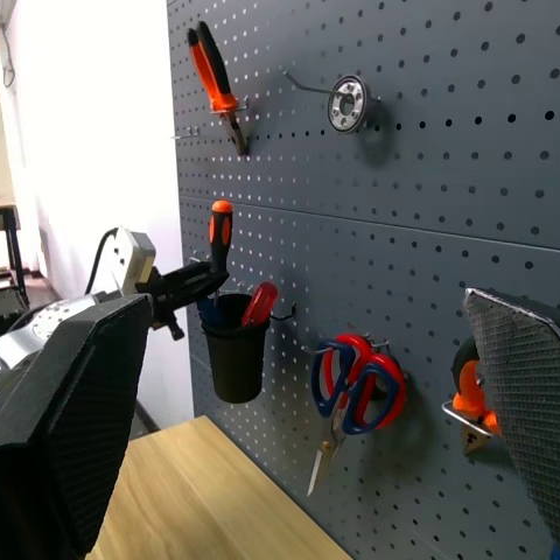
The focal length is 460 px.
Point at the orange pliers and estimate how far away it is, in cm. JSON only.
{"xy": [207, 57], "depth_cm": 48.7}
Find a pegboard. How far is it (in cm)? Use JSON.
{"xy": [495, 175], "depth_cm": 32.2}
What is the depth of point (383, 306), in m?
0.43
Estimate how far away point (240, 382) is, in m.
0.56
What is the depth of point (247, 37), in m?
0.54
